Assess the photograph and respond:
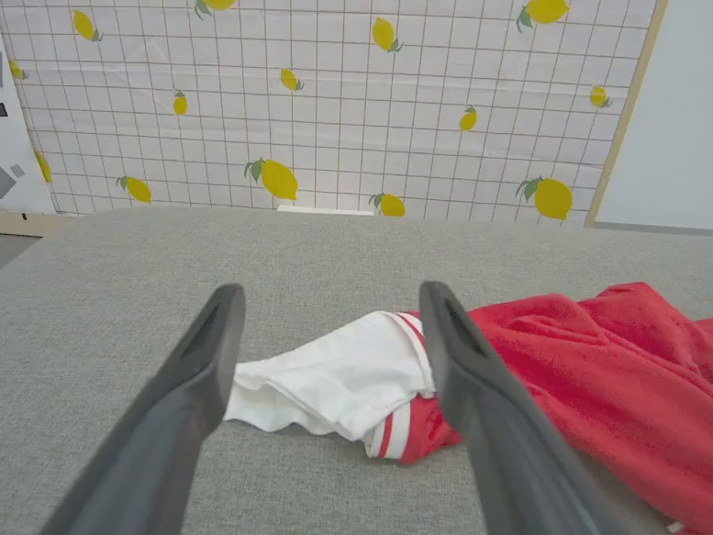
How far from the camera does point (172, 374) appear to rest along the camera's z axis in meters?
0.076

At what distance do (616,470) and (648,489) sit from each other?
0.046ft

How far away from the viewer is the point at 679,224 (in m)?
1.177

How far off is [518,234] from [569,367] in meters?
0.248

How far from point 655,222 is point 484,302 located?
109.0cm

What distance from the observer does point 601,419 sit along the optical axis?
0.730 feet

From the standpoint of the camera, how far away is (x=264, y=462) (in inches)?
8.69

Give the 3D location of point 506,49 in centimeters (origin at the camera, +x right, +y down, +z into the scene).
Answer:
(27.3, -40.2, 84.1)

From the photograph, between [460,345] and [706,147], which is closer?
[460,345]

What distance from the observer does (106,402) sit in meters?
0.243

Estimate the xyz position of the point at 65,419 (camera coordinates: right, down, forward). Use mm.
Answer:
(-162, 85, 233)

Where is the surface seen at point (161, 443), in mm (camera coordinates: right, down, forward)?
(-29, 26, 64)

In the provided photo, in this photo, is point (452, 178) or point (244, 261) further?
point (452, 178)

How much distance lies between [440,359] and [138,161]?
105.4cm

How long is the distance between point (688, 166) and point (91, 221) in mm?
1277

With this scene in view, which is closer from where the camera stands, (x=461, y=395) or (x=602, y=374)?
(x=461, y=395)

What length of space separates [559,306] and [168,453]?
0.831 feet

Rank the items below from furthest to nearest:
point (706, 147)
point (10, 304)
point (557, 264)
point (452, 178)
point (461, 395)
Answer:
1. point (706, 147)
2. point (452, 178)
3. point (557, 264)
4. point (10, 304)
5. point (461, 395)

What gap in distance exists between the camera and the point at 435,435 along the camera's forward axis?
0.741 ft

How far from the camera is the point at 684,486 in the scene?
20.3 cm

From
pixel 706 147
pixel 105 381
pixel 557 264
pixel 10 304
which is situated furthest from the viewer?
pixel 706 147

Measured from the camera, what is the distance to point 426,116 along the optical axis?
90.7cm

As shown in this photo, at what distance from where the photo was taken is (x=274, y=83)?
2.887 feet
